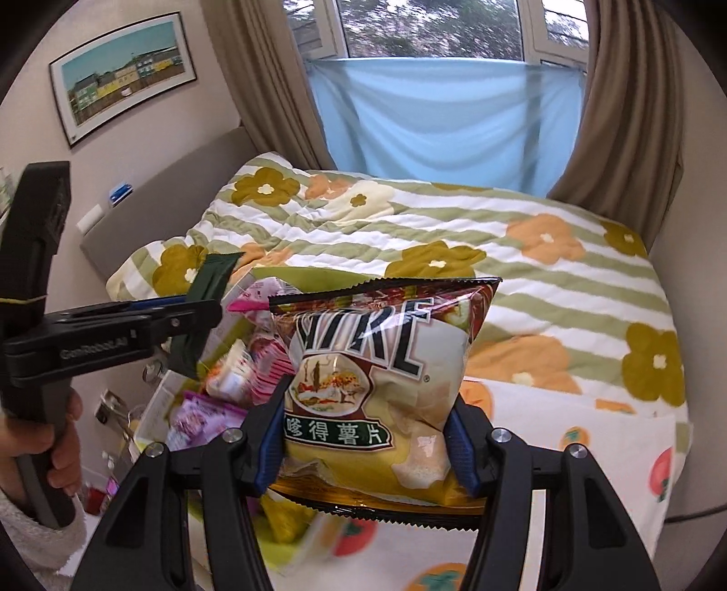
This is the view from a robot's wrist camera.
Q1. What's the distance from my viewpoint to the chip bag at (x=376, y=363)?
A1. I'd estimate 3.5 inches.

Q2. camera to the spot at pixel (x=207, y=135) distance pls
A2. The camera is 42.3 inches from the spot at pixel (x=207, y=135).

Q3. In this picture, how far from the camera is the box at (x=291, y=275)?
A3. 14.6 inches.

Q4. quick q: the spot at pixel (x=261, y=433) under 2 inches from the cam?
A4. no

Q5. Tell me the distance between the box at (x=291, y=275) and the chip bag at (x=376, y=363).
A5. About 12.1 inches apart.

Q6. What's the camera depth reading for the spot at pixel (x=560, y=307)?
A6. I'd say 23.5 inches.

